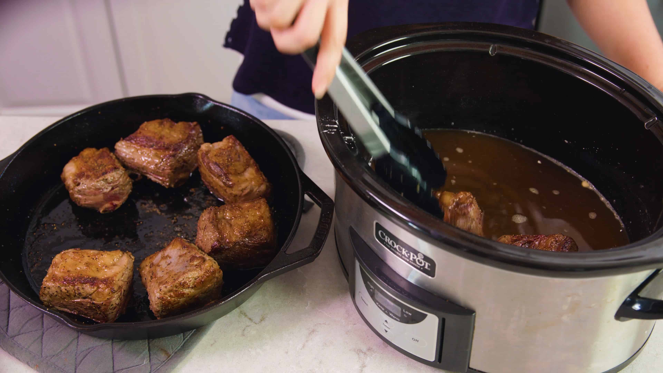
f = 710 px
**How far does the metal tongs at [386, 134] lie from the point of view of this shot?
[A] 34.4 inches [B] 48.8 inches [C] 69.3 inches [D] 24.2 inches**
D

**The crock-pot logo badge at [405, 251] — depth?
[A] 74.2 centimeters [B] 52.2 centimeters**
B

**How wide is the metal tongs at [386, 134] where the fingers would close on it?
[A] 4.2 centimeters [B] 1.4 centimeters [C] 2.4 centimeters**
A

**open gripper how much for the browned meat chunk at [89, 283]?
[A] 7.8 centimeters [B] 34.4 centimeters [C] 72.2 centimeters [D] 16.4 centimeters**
A

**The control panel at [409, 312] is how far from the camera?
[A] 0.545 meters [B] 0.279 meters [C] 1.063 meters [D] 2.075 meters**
A

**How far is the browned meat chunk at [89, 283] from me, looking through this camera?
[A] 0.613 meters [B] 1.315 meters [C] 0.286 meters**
A

